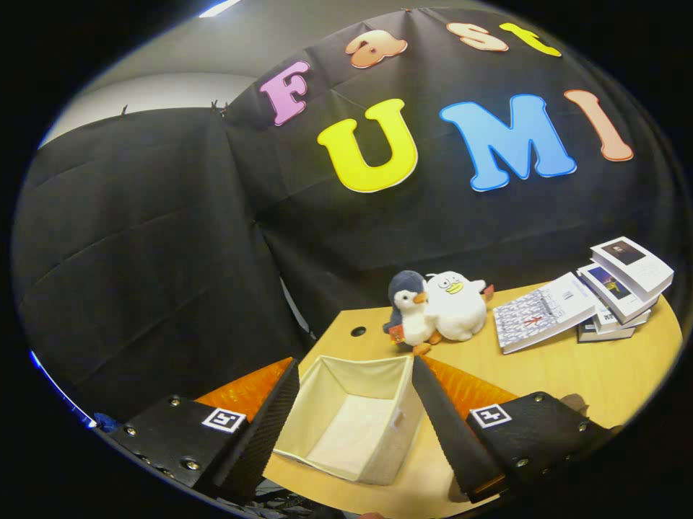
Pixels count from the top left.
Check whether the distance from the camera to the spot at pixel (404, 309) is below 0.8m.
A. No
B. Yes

B

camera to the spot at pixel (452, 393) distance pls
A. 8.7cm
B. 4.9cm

A

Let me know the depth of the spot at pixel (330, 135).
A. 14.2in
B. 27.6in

B

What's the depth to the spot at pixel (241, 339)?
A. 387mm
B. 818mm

B

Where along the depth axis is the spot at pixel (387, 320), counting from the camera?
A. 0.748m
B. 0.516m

A

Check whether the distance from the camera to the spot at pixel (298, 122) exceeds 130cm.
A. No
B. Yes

A

